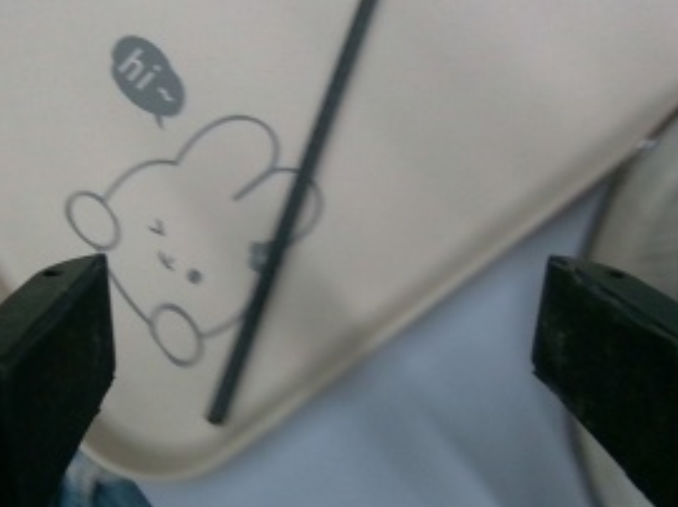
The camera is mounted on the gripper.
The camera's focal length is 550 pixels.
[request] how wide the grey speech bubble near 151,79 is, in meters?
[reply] 0.018 m
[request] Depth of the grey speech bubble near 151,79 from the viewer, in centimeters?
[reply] 18.1 cm
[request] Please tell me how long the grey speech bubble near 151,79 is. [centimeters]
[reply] 3.2 cm
